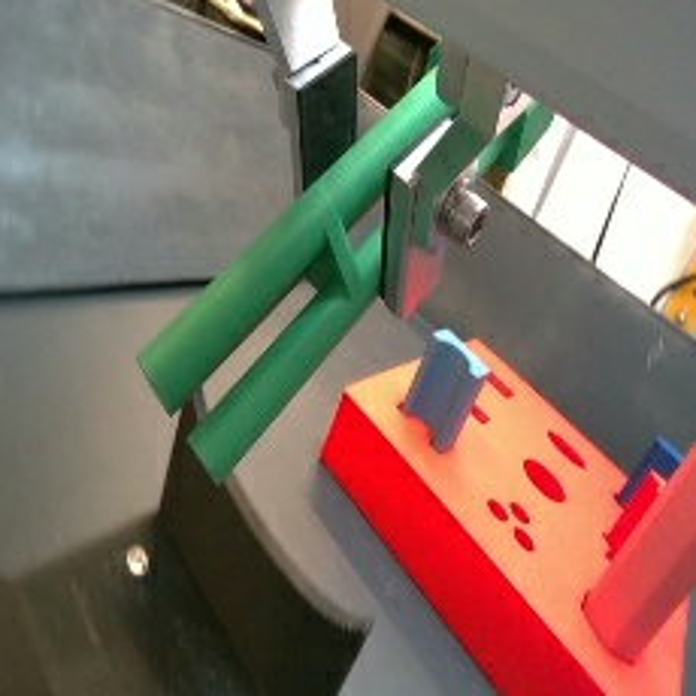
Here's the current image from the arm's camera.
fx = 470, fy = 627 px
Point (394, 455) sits 31.0 cm from the camera.
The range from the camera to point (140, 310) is 37.5 cm.
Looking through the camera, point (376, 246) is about 13.1 cm away.
